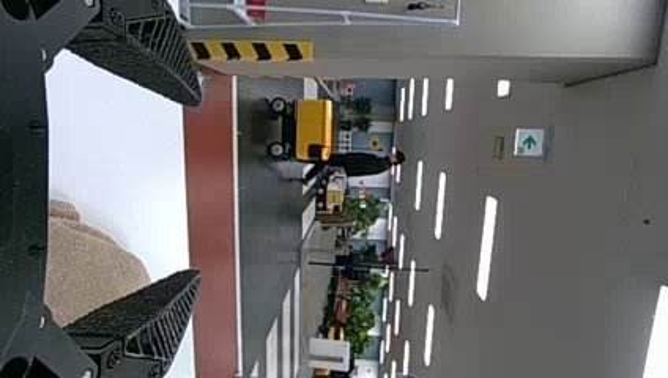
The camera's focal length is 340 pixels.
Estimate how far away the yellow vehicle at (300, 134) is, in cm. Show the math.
Real size ≈ 71.7 cm
Edge pixels: (300, 159), (302, 99)
Apparent size = √((302 − 300)² + (159 − 99)²) = 60 px
Depth = focal length × real size ÷ apparent size = 340 × 71.7 ÷ 60 = 406.3 cm
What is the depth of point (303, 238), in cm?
706.2
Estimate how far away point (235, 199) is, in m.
3.13
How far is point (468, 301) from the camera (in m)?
4.76
